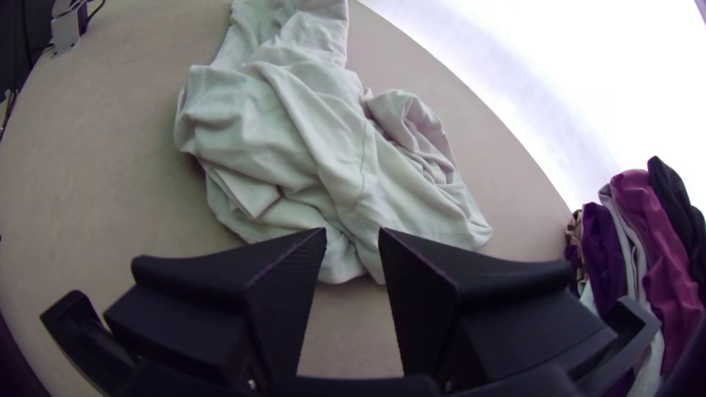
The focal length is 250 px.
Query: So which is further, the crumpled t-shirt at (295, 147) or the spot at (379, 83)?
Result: spot at (379, 83)
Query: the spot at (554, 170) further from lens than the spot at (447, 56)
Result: no
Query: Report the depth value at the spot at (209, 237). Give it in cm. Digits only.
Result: 13.0
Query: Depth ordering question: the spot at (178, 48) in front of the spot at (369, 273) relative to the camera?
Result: no
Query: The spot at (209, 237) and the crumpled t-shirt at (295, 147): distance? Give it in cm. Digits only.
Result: 7.6
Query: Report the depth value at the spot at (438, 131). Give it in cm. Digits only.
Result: 21.0
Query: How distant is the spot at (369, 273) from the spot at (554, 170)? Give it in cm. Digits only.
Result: 49.2
